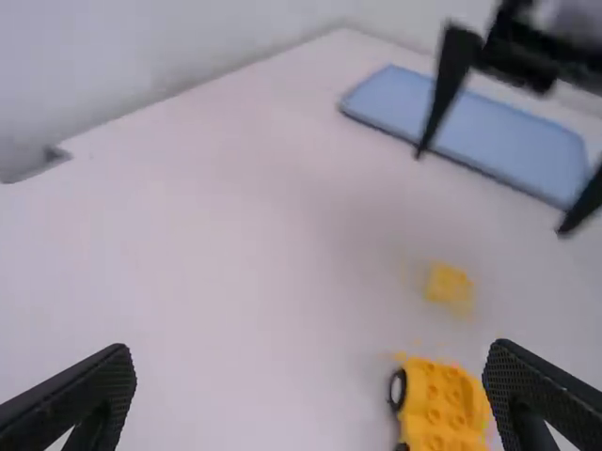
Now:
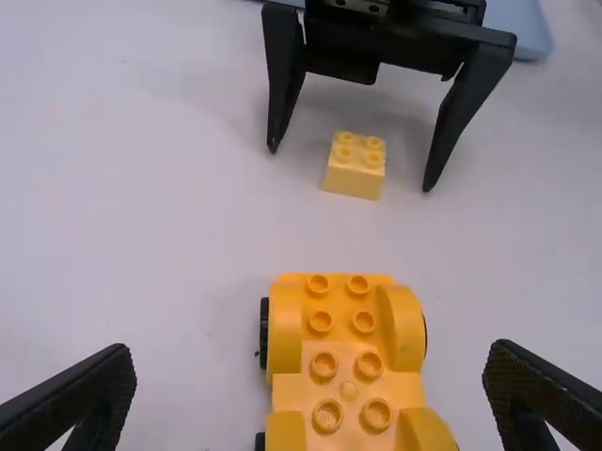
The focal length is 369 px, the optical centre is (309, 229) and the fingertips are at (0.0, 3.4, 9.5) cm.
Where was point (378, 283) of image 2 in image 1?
[463, 375]
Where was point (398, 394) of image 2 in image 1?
[473, 441]
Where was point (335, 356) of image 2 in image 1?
[440, 412]
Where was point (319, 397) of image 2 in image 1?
[432, 432]
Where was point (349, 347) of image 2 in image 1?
[447, 408]
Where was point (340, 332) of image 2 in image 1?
[442, 399]
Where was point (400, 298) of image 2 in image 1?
[476, 387]
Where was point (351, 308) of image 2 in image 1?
[448, 387]
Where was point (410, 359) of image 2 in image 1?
[481, 423]
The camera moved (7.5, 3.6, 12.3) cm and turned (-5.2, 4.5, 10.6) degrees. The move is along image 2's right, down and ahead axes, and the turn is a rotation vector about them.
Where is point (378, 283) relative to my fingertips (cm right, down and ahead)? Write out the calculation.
In image 1: (463, 375)
Lens distortion: small
Without the rotation = (463, 375) rotated by (5.2, -4.5, -10.6) degrees = (446, 308)
Shift in x = 446 - 378 = 68 px
Pixels from centre = 446 - 309 = 137 px
Depth = (focal length * move right - pixels from centre * move ahead) / shift = (369 * 7.5 - 137 * 12.3) / 68 = (2767.5 - 1685.1) / 68 = 1082.4 / 68 = 15.9 cm
Right of the camera = (x - centre x) * depth / focal length = (378 - 309) * 15.9 / 369 = 3.0 cm
Down from the camera = (y - centre y) * depth / focal length = (283 - 229) * 15.9 / 369 = 2.3 cm
Offset = (right, down, depth) - fingertips = (3.0, 2.3, 15.9) - (0.0, 3.4, 9.5) = (3.0, -1.1, 6.4) cm
If I closed now, would that point be between the fingertips? no
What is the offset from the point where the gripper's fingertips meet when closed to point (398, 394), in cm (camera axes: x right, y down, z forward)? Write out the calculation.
In image 1: (473, 441)
Lens distortion: small
Without the rotation = (473, 441) rotated by (5.2, -4.5, -10.6) degrees = (464, 365)
Shift in x = 464 - 398 = 66 px
Pixels from centre = 464 - 309 = 155 px
Depth = (focal length * move right - pixels from centre * move ahead) / shift = (369 * 7.5 - 155 * 12.3) / 66 = (2767.5 - 1906.5) / 66 = 861 / 66 = 13.0 cm
Right of the camera = (x - centre x) * depth / focal length = (398 - 309) * 13.0 / 369 = 3.1 cm
Down from the camera = (y - centre y) * depth / focal length = (394 - 229) * 13.0 / 369 = 5.8 cm
Offset = (right, down, depth) - fingertips = (3.1, 5.8, 13.0) - (0.0, 3.4, 9.5) = (3.1, 2.4, 3.5) cm
If I closed now, would that point be between the fingertips? no
